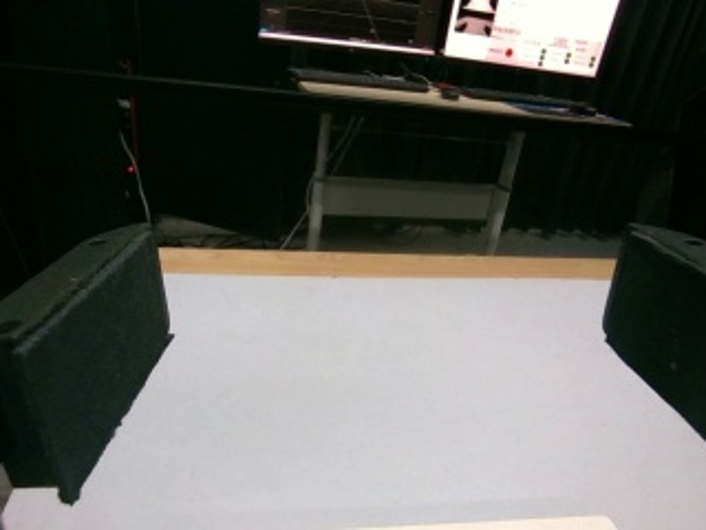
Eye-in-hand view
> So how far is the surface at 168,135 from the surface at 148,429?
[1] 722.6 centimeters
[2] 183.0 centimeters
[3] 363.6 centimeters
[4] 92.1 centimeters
2
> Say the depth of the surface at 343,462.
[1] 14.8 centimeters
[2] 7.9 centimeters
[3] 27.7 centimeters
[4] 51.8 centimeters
3
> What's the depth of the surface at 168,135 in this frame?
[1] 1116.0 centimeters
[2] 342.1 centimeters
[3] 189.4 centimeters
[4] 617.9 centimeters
3
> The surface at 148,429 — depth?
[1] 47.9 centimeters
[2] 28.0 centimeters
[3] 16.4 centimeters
2
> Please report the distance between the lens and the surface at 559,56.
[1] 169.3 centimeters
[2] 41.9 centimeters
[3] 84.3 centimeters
1
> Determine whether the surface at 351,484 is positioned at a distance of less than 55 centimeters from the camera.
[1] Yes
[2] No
1
